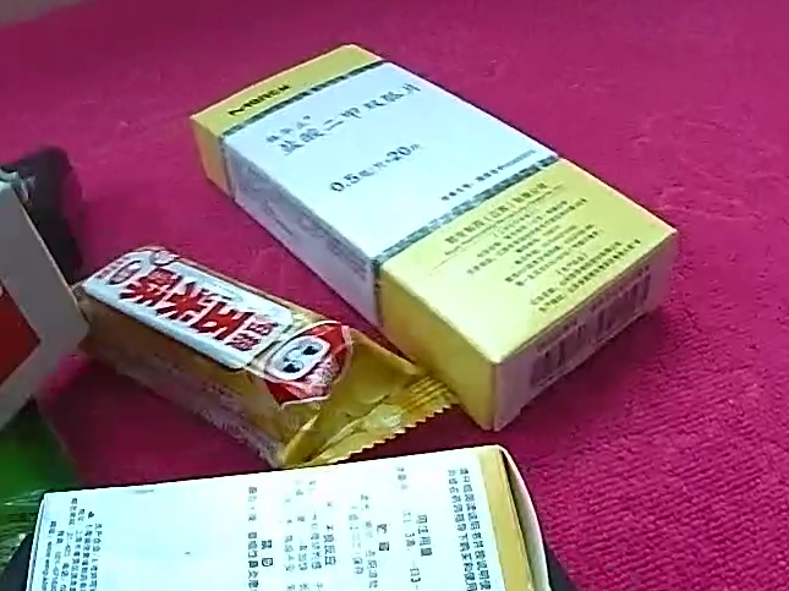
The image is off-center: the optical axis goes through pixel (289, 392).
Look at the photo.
Question: Please provide the camera-relative position of the snack bar wrapper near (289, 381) as an (x, y, z) triple in mm, using the convention x right, y down, z forward.
Answer: (1, 2, 130)

